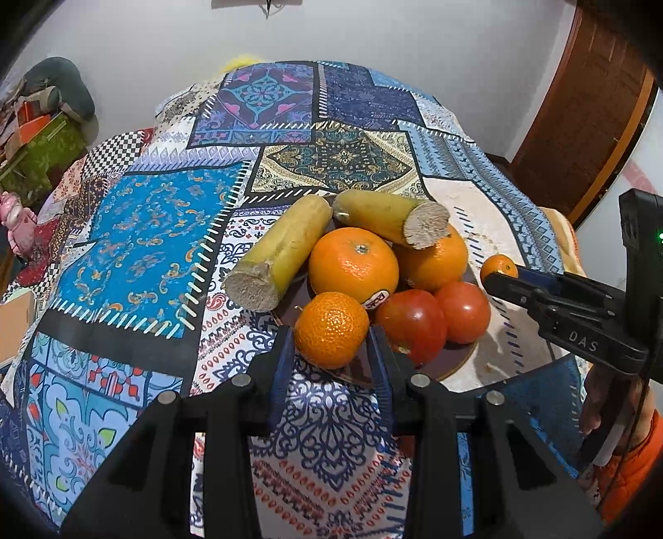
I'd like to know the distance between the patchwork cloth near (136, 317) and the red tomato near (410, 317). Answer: I get 198 millimetres.
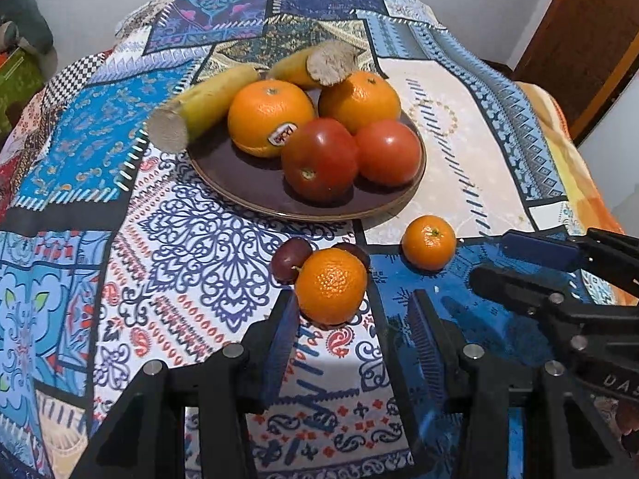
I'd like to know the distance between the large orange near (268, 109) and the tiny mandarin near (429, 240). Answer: I get 130 millimetres.
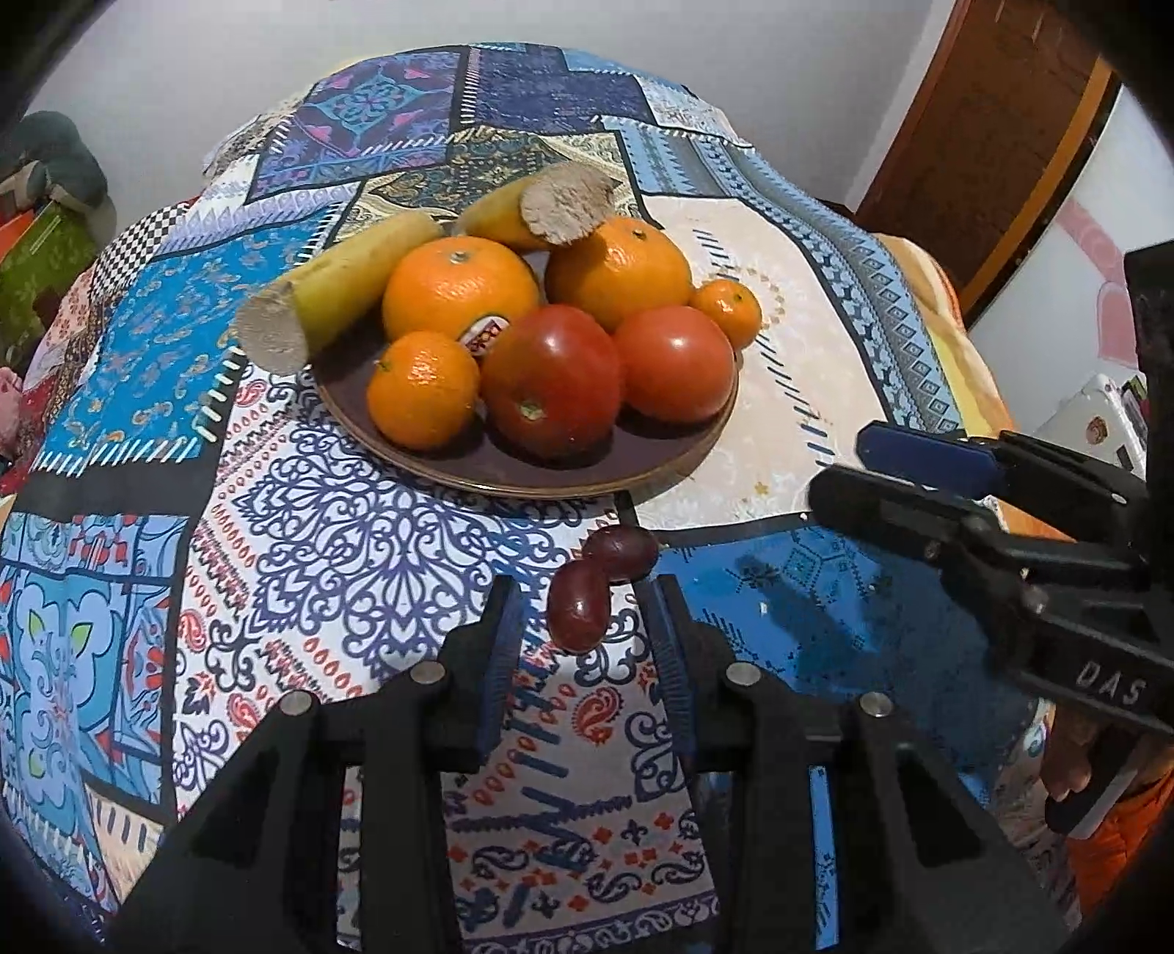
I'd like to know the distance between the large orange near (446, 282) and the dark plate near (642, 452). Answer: I get 95 millimetres.
